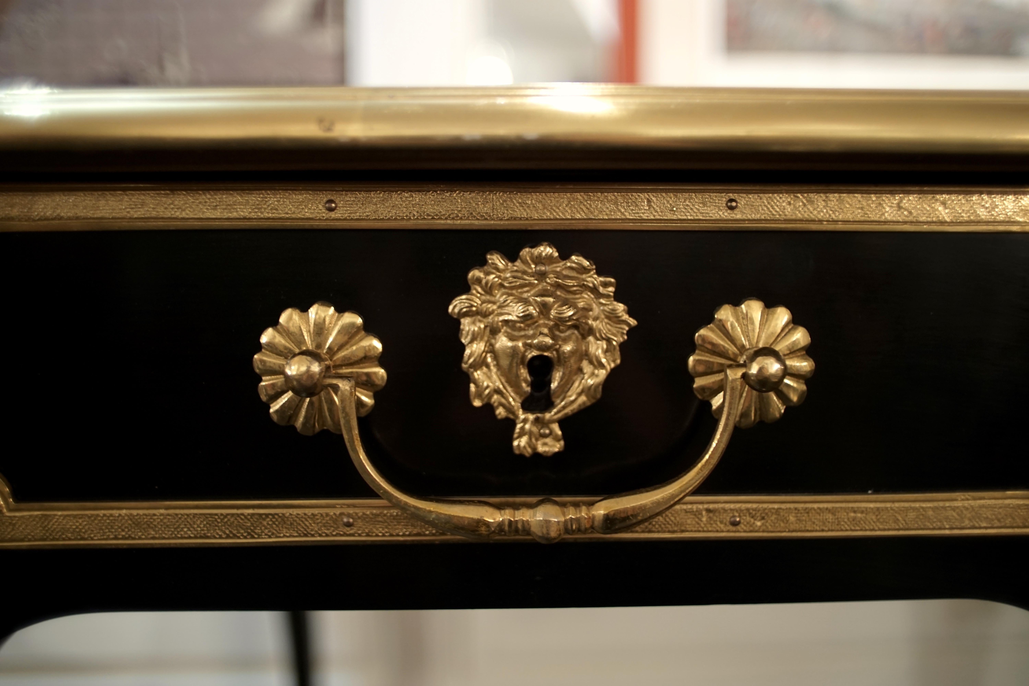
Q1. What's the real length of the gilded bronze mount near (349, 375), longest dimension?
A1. 0.167 m

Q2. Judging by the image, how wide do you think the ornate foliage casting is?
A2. 0.049 m

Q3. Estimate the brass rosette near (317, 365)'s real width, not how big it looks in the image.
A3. 0.039 m

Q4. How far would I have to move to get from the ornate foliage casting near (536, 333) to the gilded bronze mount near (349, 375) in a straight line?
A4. 0.059 m

